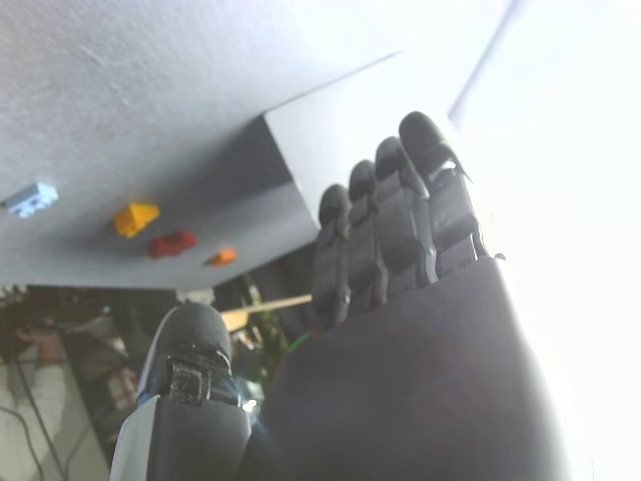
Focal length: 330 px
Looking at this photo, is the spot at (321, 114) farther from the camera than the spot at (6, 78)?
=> yes
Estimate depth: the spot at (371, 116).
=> It's roughly 288 mm from the lens.
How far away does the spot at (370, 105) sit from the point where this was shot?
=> Roughly 289 mm from the viewpoint.
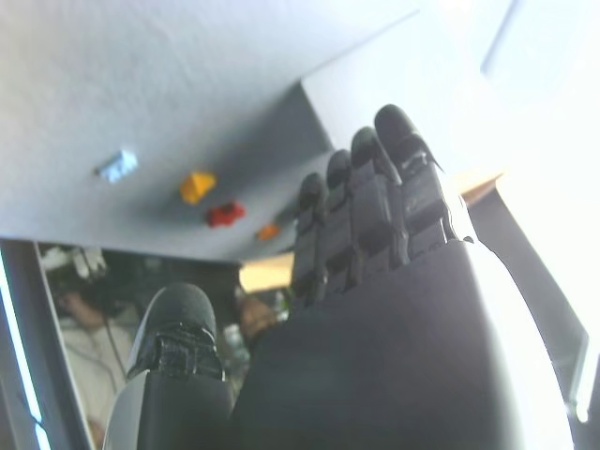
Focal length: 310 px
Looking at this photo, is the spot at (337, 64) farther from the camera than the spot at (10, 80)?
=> yes
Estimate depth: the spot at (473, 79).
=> It's roughly 274 mm from the lens.
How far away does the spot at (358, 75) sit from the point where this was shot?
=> Roughly 292 mm from the viewpoint.
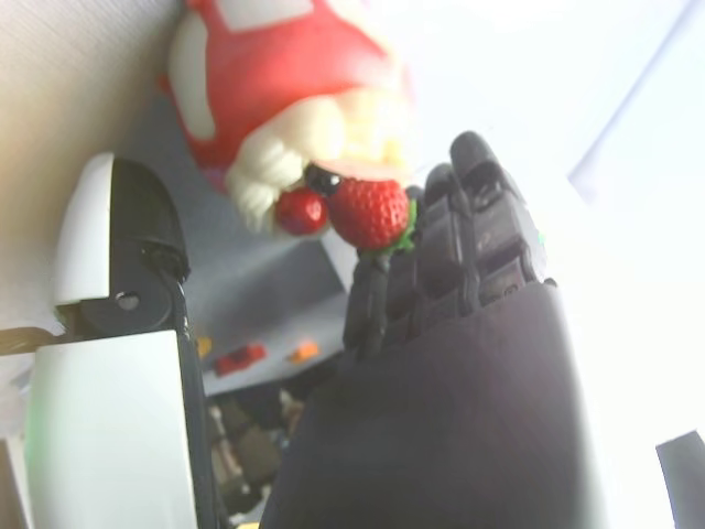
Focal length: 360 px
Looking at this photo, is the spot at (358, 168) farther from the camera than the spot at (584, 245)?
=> no
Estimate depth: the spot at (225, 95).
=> It's roughly 90 mm from the lens.
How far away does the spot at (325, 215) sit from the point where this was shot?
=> Roughly 104 mm from the viewpoint.
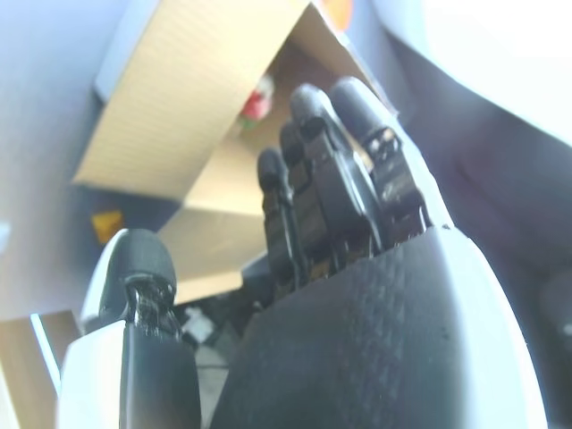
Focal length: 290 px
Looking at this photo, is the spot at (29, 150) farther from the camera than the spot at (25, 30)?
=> yes
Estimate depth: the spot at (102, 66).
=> It's roughly 247 mm from the lens.
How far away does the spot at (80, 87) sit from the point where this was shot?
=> Roughly 252 mm from the viewpoint.
